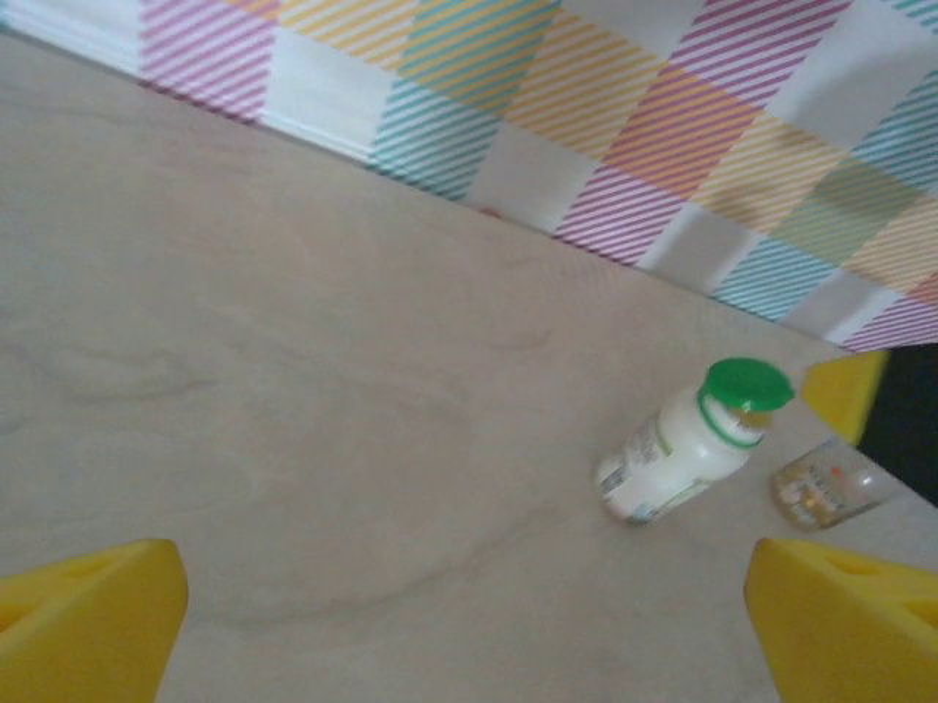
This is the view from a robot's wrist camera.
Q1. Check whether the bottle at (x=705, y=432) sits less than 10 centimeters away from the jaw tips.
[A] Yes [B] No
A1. B

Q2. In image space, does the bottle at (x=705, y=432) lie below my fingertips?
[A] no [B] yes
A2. A

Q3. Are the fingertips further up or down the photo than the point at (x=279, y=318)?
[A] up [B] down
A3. B

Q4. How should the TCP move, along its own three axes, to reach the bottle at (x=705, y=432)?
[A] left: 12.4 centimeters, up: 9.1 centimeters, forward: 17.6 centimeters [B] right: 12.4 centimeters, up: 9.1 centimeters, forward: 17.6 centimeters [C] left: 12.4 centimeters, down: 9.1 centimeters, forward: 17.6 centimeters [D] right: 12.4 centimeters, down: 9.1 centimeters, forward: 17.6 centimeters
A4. D

